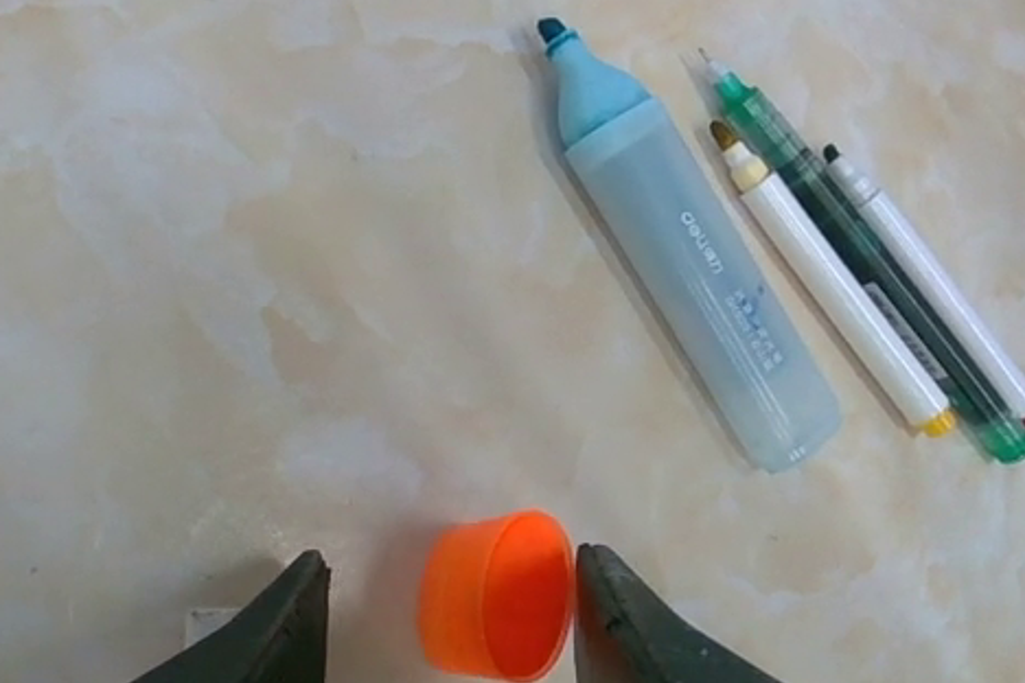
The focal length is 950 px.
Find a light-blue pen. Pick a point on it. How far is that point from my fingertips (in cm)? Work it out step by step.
Where the fingertips would meet: pixel (457, 570), depth ≈ 14.9 cm
Light-blue pen: pixel (625, 152), depth ≈ 18.5 cm
Forward = object depth - fingertip depth = 18.5 - 14.9 = 3.6 cm
Right of the fingertips ≈ 3.3 cm
Down from the fingertips ≈ -7.7 cm
Straight-line distance = √(forward² + right² + down²) = √(3.6² + 3.3² + (-7.7)²) = 9.1 cm
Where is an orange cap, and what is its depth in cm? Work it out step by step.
Pixel: (498, 576)
Edges: (489, 678), (502, 518)
Size in the image = √((502 - 489)² + (678 - 518)²) = 161 px
Physical size ≈ 2.5 cm
Distance from the camera = focal length × physical size / size in the image = 950 × 2.5 / 161 = 14.8 cm
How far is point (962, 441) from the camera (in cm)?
23.0
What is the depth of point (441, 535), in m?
0.172
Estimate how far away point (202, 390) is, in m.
0.159
